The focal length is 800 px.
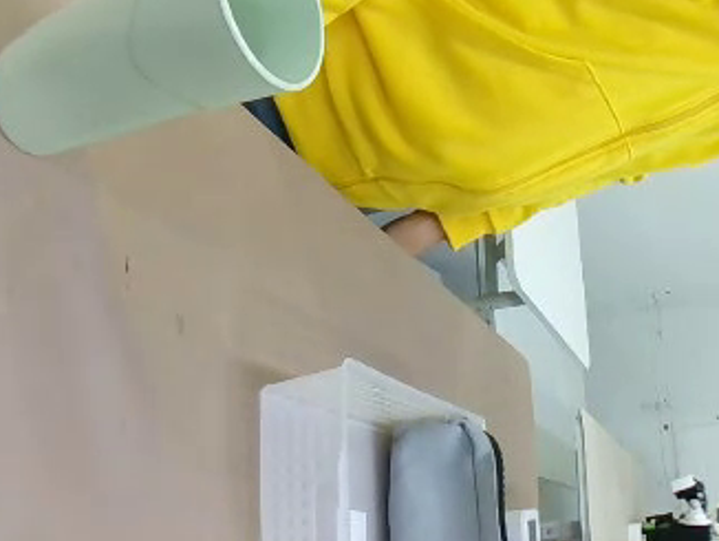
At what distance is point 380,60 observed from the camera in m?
0.701

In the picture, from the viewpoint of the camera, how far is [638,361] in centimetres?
326.3

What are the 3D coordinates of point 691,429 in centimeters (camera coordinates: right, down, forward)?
(136.9, 65.6, 307.0)

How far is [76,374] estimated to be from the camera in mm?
408

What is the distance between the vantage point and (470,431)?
690 millimetres

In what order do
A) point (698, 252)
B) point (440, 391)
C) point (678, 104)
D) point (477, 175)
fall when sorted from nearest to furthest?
1. point (678, 104)
2. point (477, 175)
3. point (440, 391)
4. point (698, 252)

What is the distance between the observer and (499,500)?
673mm

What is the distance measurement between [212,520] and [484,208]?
0.475 m

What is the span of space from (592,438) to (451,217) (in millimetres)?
1271

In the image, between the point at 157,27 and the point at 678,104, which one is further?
the point at 678,104

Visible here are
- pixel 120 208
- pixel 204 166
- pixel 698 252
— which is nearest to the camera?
pixel 120 208

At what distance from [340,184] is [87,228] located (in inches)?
16.52

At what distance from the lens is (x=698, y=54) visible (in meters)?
0.608

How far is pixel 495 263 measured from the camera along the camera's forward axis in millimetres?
1510

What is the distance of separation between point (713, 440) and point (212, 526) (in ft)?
9.885

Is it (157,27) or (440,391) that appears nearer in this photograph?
(157,27)

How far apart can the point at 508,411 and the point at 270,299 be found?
0.565m

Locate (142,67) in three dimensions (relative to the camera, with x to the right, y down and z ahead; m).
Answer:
(-0.095, -0.087, 0.331)

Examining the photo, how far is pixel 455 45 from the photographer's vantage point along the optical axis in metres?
0.669

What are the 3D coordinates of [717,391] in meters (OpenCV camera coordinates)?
(1.484, 0.498, 3.065)

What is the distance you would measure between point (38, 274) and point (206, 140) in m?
0.191

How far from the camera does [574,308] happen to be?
1683mm

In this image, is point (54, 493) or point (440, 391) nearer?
point (54, 493)
